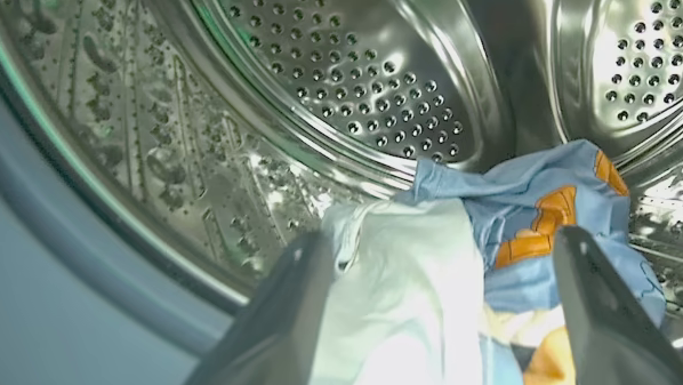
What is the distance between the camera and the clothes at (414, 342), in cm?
18.4 centimeters

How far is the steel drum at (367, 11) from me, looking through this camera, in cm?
45.5 centimeters

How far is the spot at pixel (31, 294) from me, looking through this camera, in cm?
16.4 centimeters

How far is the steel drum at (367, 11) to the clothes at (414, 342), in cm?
33.4 centimeters

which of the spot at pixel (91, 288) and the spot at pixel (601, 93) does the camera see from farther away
The spot at pixel (601, 93)

